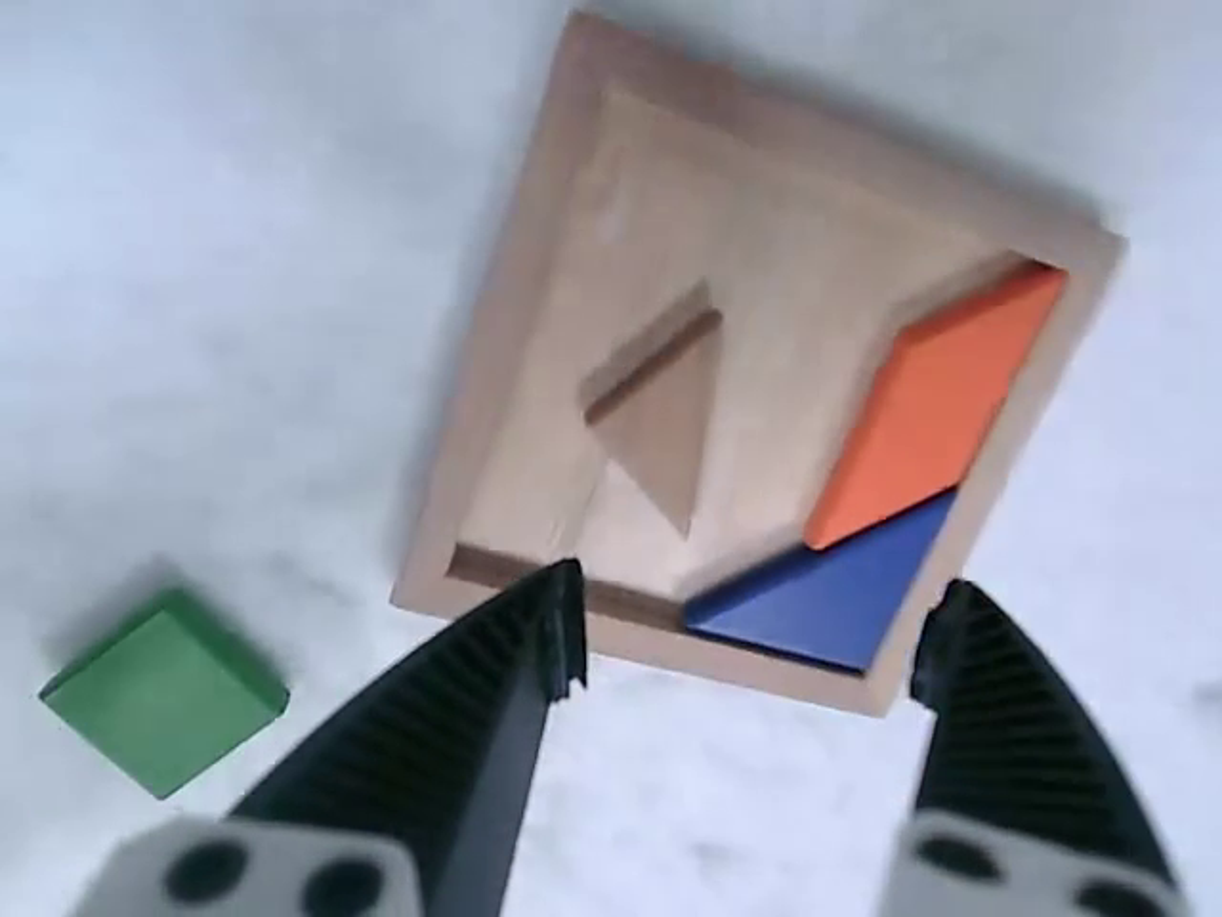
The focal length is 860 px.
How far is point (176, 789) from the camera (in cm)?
18.6
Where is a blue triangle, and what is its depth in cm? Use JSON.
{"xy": [821, 593], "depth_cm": 19.8}
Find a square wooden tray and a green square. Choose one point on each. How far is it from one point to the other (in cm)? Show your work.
Square wooden tray: at (516, 363), depth ≈ 17.0 cm
Green square: at (163, 688), depth ≈ 17.6 cm
Gap across the image ≈ 9.8 cm
Depth gap = 17.6 − 17.0 = 0.6 cm
Distance = √(gap across the image² + depth gap²) = √(9.8² + 0.6²) = 9.8 cm
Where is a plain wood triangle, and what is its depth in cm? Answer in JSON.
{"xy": [659, 402], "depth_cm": 17.9}
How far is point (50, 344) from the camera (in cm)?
15.5
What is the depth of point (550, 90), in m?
0.153
